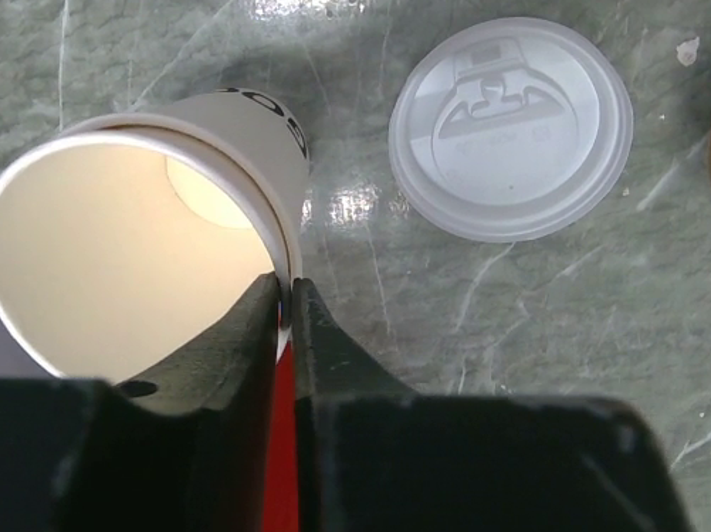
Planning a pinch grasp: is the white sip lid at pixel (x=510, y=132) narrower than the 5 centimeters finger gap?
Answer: no
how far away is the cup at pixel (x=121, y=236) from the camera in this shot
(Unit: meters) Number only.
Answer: 0.185
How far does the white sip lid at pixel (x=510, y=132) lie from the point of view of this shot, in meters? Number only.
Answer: 0.231
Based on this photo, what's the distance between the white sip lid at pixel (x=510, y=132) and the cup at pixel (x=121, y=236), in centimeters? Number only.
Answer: 15.9
